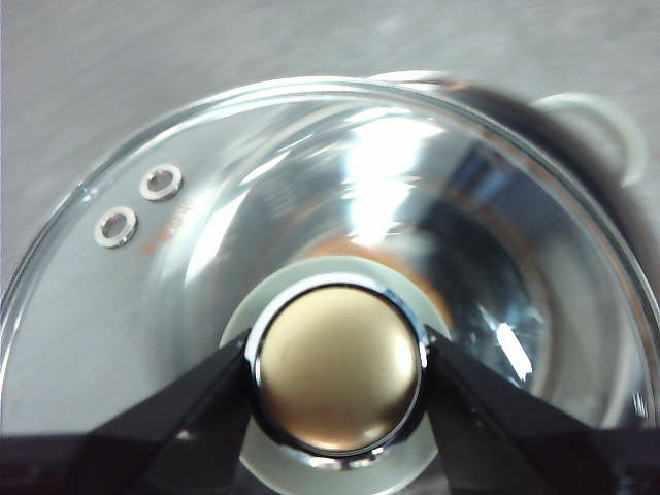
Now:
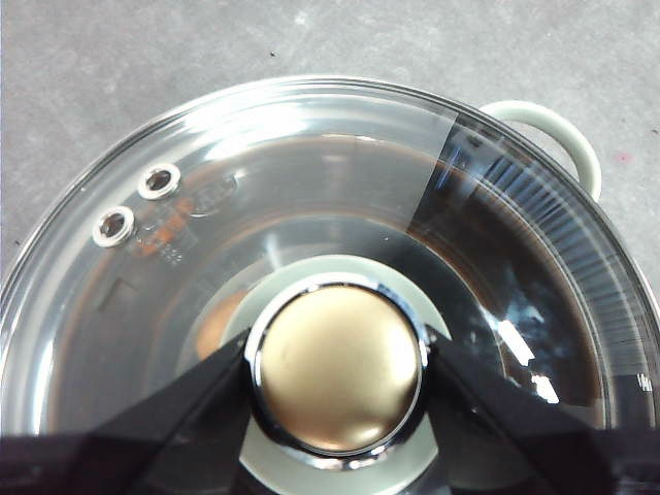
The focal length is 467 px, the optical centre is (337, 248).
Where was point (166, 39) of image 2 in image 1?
[272, 38]
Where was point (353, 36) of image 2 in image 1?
[431, 41]
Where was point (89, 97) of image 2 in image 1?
[207, 83]
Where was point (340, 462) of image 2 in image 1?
moved
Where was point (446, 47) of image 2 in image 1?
[513, 54]
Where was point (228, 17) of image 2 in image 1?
[325, 21]
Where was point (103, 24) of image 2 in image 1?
[221, 24]
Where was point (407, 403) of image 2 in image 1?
on the gripper
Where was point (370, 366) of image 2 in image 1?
moved
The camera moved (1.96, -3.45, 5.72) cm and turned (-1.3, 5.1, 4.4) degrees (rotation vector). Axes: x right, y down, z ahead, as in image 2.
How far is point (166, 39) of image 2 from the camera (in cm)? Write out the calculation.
Same point in image 1: (272, 38)
Lens distortion: small
Corrected for the turn = (272, 38) rotated by (1.3, -5.1, -4.4) degrees = (211, 29)
Parallax in x = 211 - 166 = 45 px
Pixels from centre = 211 - 337 = -126 px
Depth = (focal length * move right - pixels from centre * move ahead) / parallax = (467 * 1.96 - (-126) * 5.72) / 45 = (915.32 - (-720.72)) / 45 = 1636.04 / 45 = 36.4 cm
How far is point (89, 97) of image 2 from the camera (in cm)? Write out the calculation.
Same point in image 1: (207, 83)
Lens distortion: small
Corrected for the turn = (207, 83) rotated by (1.3, -5.1, -4.4) degrees = (146, 78)
Parallax in x = 146 - 89 = 57 px
Pixels from centre = 146 - 337 = -191 px
Depth = (focal length * move right - pixels from centre * move ahead) / parallax = (467 * 1.96 - (-191) * 5.72) / 57 = (915.32 - (-1092.52)) / 57 = 2007.84 / 57 = 35.2 cm
